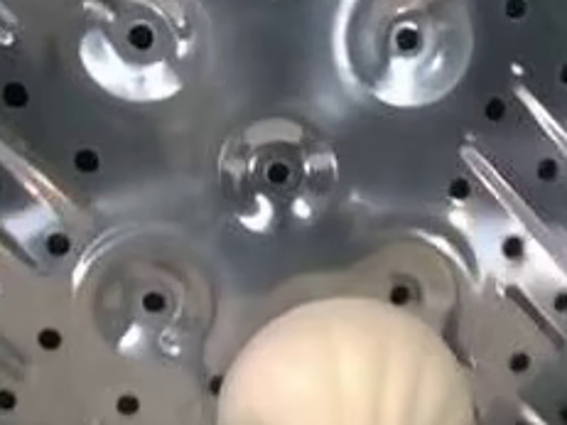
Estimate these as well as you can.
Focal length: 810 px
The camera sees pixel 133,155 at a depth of 22.5 cm.
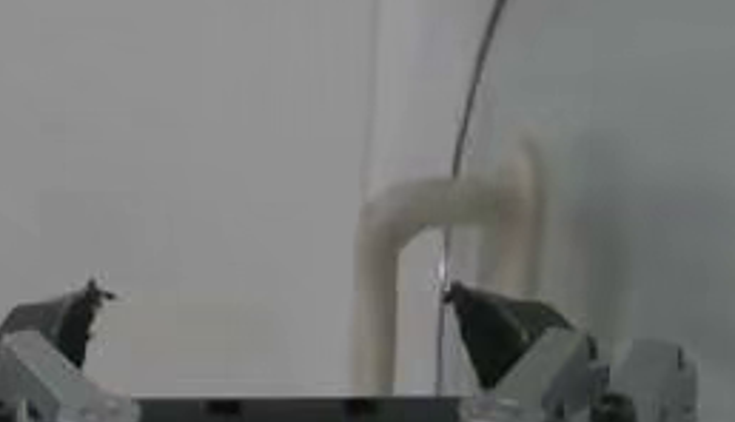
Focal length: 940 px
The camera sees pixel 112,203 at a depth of 57.3 cm.
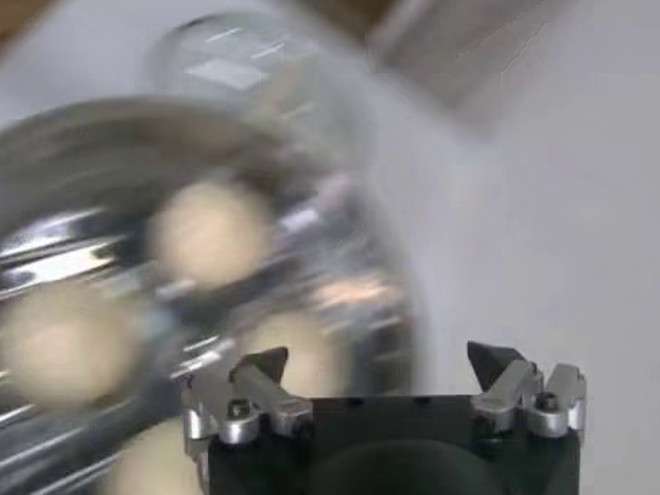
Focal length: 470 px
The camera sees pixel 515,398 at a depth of 15.6 cm.
